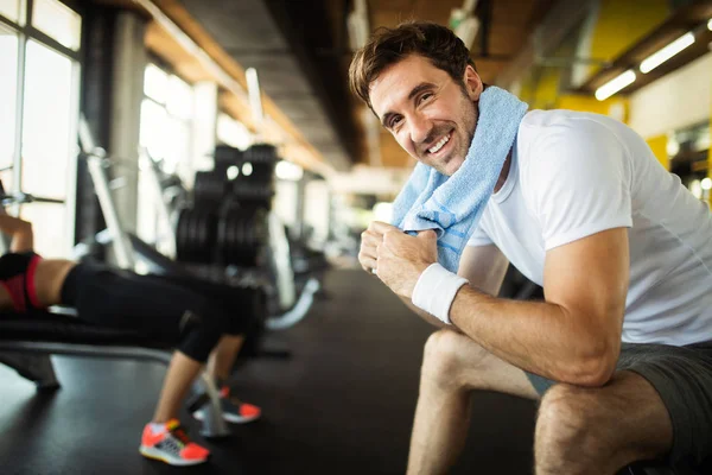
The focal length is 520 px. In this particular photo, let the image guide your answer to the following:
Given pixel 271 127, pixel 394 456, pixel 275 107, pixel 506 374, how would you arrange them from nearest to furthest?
pixel 506 374, pixel 394 456, pixel 275 107, pixel 271 127

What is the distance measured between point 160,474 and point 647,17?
159 inches

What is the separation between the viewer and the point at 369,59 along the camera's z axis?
90 centimetres

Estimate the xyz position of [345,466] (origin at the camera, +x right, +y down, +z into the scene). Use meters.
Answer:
(-0.03, 0.61, 1.38)

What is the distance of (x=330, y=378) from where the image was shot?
2.23 m

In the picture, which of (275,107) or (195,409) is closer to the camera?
(195,409)

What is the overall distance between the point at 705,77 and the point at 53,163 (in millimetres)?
4343

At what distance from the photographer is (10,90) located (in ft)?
4.33

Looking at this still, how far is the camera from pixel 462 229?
0.81 metres

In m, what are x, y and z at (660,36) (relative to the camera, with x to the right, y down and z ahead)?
(2.13, -1.41, 3.62)

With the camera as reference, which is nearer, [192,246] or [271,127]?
[192,246]

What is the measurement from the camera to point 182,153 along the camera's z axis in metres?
6.27

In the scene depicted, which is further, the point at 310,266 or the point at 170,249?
the point at 310,266

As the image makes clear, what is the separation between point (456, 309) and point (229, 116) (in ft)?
26.3

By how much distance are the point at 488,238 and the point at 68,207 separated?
348 cm

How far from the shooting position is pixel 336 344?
2.90 m

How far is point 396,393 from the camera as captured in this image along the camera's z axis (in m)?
2.03

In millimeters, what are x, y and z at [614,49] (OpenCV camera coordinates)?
(2050, -1494, 4098)

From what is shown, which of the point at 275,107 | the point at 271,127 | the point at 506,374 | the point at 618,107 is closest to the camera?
the point at 506,374

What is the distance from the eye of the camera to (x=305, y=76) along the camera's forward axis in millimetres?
4859

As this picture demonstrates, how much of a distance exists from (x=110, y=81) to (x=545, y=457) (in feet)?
14.4

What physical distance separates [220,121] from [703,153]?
230 inches

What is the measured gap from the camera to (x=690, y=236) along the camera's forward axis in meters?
0.76
